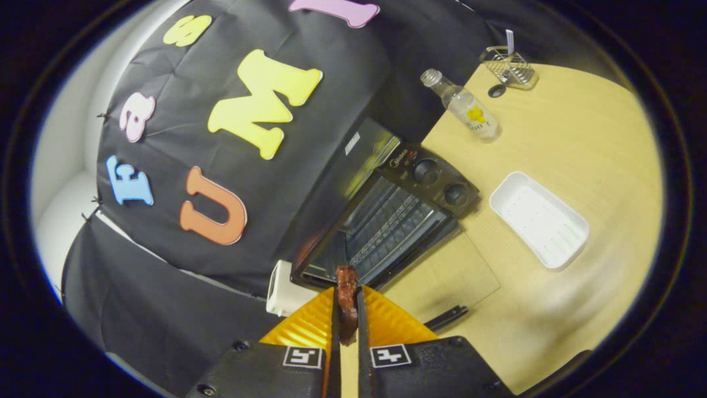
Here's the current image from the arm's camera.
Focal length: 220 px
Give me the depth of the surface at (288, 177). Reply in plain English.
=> The distance between the lens and the surface at (288, 177) is 69.1 centimetres.
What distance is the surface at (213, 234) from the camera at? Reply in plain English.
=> The range from the camera to the surface at (213, 234) is 76.3 centimetres.
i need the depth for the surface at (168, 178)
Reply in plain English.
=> The depth of the surface at (168, 178) is 62.0 centimetres.
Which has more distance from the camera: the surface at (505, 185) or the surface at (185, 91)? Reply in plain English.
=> In this photo, of the surface at (185, 91) and the surface at (505, 185), the more distant one is the surface at (185, 91).
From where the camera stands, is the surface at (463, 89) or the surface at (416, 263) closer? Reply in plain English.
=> Of the two, the surface at (463, 89) and the surface at (416, 263), the one nearest the camera is the surface at (463, 89).
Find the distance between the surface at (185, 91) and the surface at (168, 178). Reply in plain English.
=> The straight-line distance between the surface at (185, 91) and the surface at (168, 178) is 40.3 centimetres.
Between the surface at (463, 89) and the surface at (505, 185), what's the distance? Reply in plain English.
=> In the real scene, the surface at (463, 89) and the surface at (505, 185) are separated by 20.8 centimetres, point to point.
